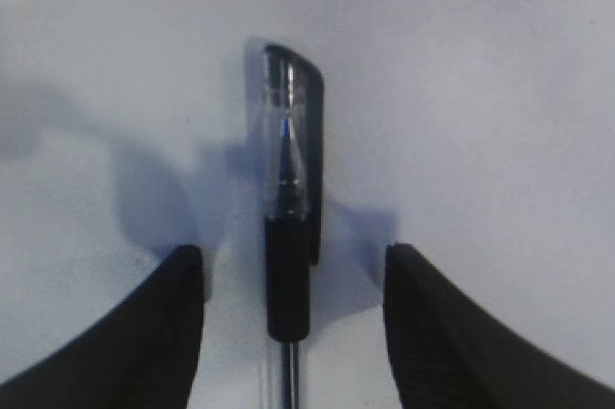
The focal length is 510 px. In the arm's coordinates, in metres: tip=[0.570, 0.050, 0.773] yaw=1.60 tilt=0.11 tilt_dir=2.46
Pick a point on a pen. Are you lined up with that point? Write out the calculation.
Pen: pixel (292, 81)
Spot straight below the gripper: (294, 281)
Error right in the picture: about -0.002 m
Error up in the picture: about 0.049 m
Picture right, in the arm's axes = (cos(yaw), sin(yaw)) = (cos(1.60), sin(1.60)) = (-0.029, 1.000)
Picture up, in the arm's axes = (-sin(yaw), cos(yaw)) = (-1.000, -0.029)
Move = error right * picture right + error up * picture up = -0.002 * (-0.029, 1.000) + 0.049 * (-1.000, -0.029) = (-0.049, -0.003) m
Goal = tip + move = (0.570, 0.050) + (-0.049, -0.003) = (0.521, 0.047) m
Length of the move = sqrt((-0.049)^2 + (-0.003)^2) = 0.049 m
Lined up (within 0.02 m)? 0.049 >= 0.02, so no
